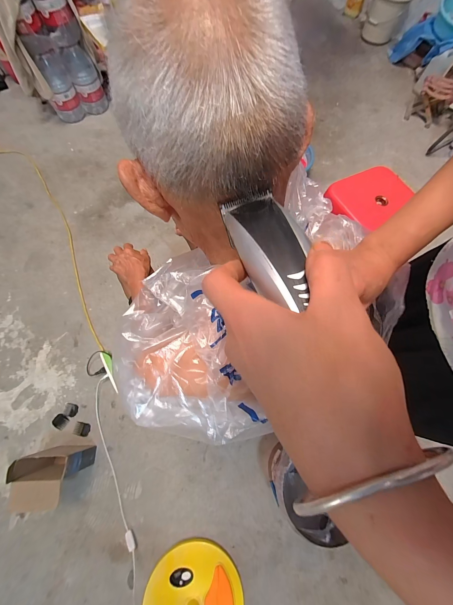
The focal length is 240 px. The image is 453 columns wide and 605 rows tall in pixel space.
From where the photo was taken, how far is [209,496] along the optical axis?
2.785 feet

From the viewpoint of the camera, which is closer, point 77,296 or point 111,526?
point 111,526

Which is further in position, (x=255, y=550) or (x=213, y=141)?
(x=255, y=550)

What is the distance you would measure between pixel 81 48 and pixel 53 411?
1988 millimetres

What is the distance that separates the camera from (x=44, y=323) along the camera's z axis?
3.666 feet

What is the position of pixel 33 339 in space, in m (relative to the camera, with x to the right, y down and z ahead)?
(-0.863, 0.164, 1.085)

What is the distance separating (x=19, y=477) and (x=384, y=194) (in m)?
1.512

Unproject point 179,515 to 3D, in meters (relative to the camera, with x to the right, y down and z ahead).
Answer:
(-0.163, 0.731, 0.834)

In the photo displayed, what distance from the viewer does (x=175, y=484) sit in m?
0.850

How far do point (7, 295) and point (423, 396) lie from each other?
1595 millimetres

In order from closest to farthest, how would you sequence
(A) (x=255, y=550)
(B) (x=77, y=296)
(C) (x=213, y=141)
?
(C) (x=213, y=141), (A) (x=255, y=550), (B) (x=77, y=296)

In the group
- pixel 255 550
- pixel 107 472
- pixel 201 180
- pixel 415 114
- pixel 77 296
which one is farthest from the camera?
pixel 415 114

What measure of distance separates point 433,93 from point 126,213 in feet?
7.496

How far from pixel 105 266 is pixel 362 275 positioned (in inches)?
48.32

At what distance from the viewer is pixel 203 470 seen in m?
0.878

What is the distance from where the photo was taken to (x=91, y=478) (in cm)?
87.5

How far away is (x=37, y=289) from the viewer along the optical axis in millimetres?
1196

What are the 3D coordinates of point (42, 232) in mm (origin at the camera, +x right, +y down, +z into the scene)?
(-956, -363, 1262)

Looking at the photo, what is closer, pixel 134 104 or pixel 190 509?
pixel 134 104

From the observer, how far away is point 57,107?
1.547 metres

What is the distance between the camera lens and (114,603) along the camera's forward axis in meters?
0.769

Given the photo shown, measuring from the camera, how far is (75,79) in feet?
5.141

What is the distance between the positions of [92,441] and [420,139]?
2650 millimetres
